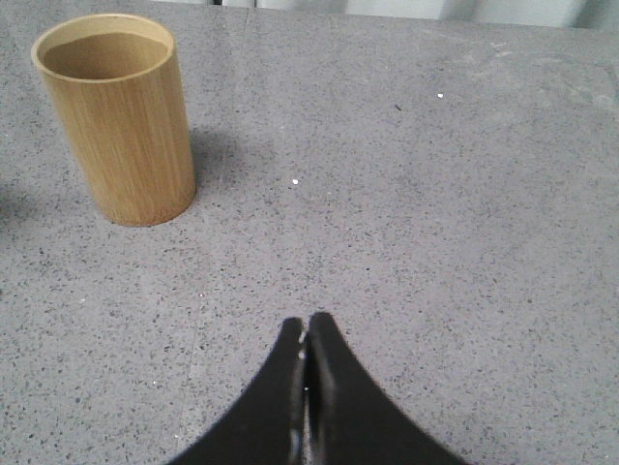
**Question:** how far is pixel <423, 337> from pixel <601, 196> in real life
Report lengths in centimeters. No need to be exact.
**Answer:** 23

**Question:** how far is pixel <317, 426> from pixel <209, 307> in real life
Report lengths in centimeters. No need to be exact.
**Answer:** 24

**Question:** how far is pixel <111, 51> from pixel <60, 367> in real life
Report lengths in centimeters. No need to be exact.
**Answer:** 21

